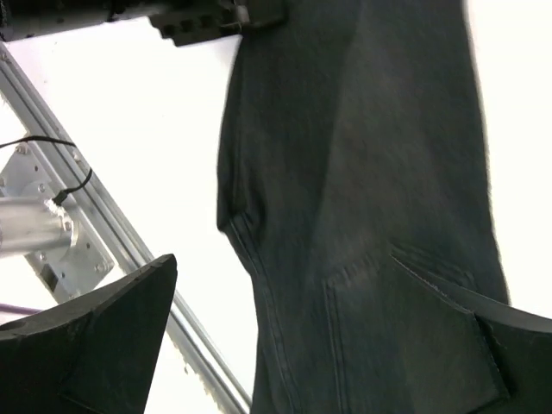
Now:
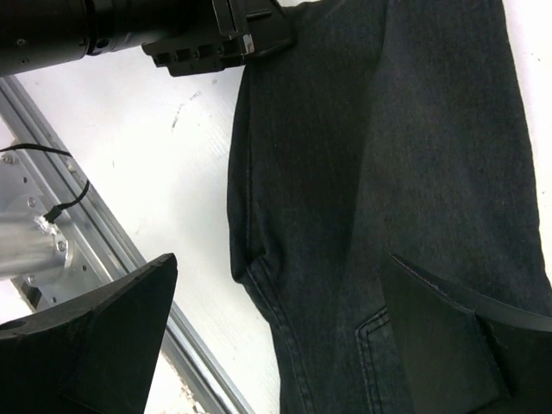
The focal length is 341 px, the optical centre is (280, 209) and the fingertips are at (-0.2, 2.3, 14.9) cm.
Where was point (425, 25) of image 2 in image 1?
[394, 5]
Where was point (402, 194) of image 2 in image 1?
[368, 157]
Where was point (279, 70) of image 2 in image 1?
[270, 45]
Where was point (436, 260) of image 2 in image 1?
[396, 219]
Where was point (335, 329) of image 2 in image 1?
[305, 278]
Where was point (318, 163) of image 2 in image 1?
[299, 129]
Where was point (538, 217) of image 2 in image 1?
[487, 182]
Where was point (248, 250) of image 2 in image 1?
[234, 206]
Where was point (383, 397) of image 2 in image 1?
[344, 341]
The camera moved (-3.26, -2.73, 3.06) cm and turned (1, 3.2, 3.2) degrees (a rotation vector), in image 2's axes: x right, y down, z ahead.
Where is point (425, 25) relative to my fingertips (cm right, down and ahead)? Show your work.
In image 1: (394, 5)
Lens distortion: small
Without the rotation = (394, 5) rotated by (-1, -3.2, -3.2) degrees = (361, 11)
Shift in x = 361 - 425 = -64 px
Pixels from centre = 361 - 280 = 81 px
Depth = (focal length · move right - pixels from centre · move ahead) / shift = (341 · (-3.26) - 81 · 3.06) / (-64) = (-1111.66 - 247.86) / (-64) = -1359.52 / (-64) = 21.2 cm
Right of the camera ≈ 9.2 cm
Down from the camera ≈ -11.6 cm
From the fingertips = (right, down, depth) - fingertips = (9.2, -11.6, 21.2) - (-0.2, 2.3, 14.9) = (9.4, -13.9, 6.3) cm
If I closed now, would that point be between the fingertips? no
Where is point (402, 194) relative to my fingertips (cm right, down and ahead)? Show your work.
In image 1: (368, 157)
Lens distortion: small
Without the rotation = (368, 157) rotated by (-1, -3.2, -3.2) degrees = (345, 159)
Shift in x = 345 - 402 = -57 px
Pixels from centre = 345 - 280 = 65 px
Depth = (focal length · move right - pixels from centre · move ahead) / shift = (341 · (-3.26) - 65 · 3.06) / (-57) = (-1111.66 - 198.9) / (-57) = -1310.56 / (-57) = 23.0 cm
Right of the camera = (x - centre x) · depth / focal length = (402 - 280) · 23.0 / 341 = 8.2 cm
Down from the camera = (y - centre y) · depth / focal length = (194 - 209) · 23.0 / 341 = -1.0 cm
From the fingertips = (right, down, depth) - fingertips = (8.2, -1.0, 23.0) - (-0.2, 2.3, 14.9) = (8.4, -3.3, 8.1) cm
If I closed now, would that point be between the fingertips? no
